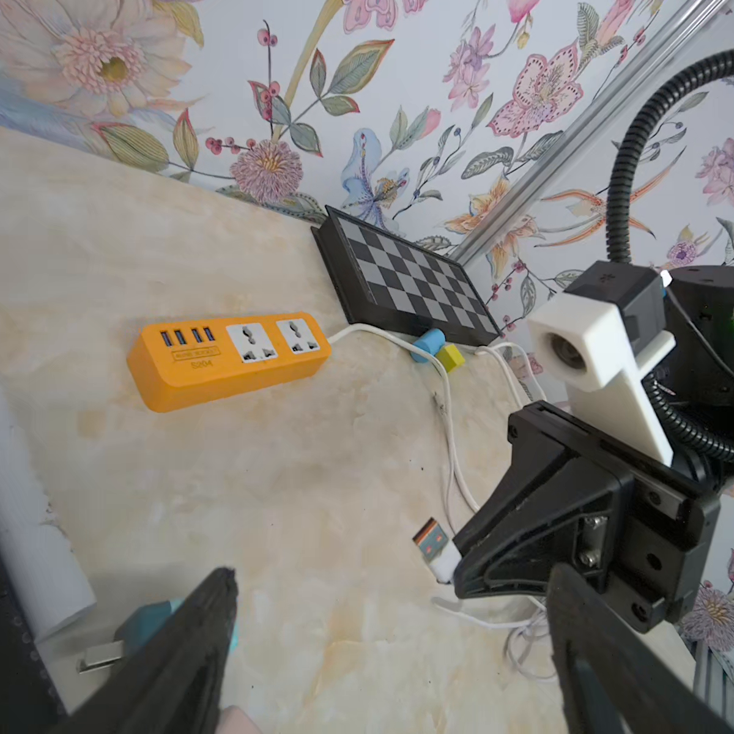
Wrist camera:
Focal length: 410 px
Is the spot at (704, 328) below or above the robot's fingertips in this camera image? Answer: Above.
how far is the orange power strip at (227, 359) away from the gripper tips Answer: Approx. 24.3 centimeters.
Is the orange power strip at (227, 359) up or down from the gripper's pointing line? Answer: Down.
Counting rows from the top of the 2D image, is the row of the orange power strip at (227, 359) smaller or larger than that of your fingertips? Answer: Smaller.
